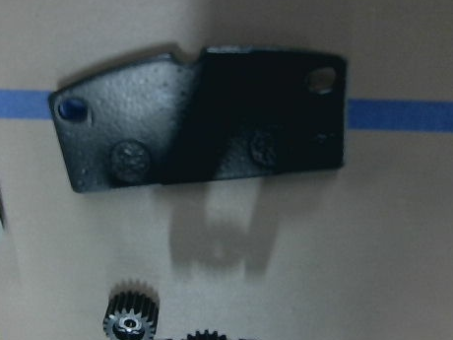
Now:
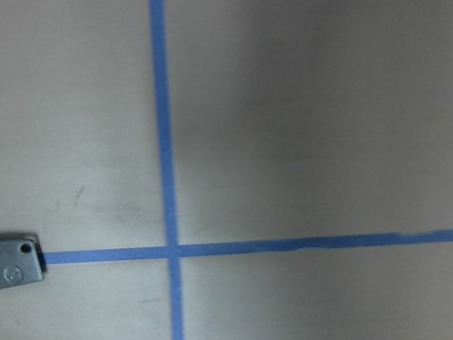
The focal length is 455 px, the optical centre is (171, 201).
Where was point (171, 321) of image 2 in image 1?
out of view
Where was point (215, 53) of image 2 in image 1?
out of view
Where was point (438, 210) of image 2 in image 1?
out of view
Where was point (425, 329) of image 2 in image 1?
out of view
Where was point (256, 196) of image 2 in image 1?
out of view
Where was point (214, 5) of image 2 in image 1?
out of view
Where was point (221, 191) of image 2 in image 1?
out of view
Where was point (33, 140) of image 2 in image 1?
out of view
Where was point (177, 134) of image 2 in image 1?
out of view
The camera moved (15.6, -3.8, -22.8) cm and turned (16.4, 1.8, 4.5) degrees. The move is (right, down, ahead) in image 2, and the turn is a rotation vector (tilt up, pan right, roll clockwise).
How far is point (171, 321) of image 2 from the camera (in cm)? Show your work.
In image 1: out of view, so can't triangulate
Estimated depth ≈ 38.6 cm
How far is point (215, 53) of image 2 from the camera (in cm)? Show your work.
In image 1: out of view, so can't triangulate
Estimated depth ≈ 33.7 cm
